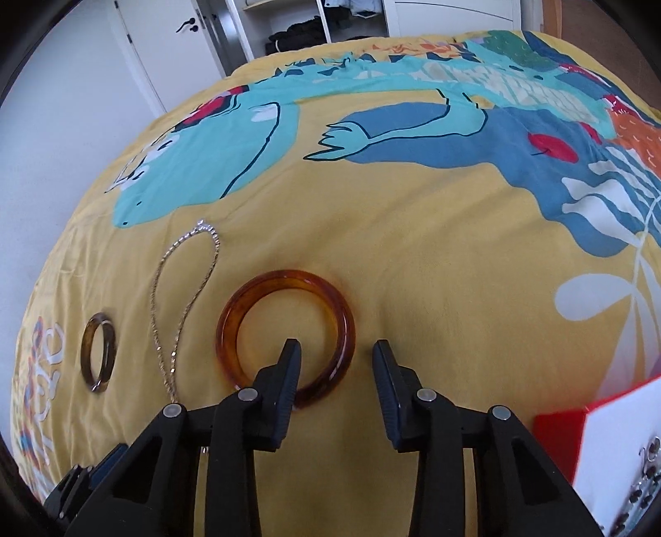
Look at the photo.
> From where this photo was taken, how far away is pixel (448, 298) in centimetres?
11.4 centimeters.
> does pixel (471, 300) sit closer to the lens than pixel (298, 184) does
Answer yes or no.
Yes.
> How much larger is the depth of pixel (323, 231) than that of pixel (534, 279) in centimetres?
4.5 centimeters.
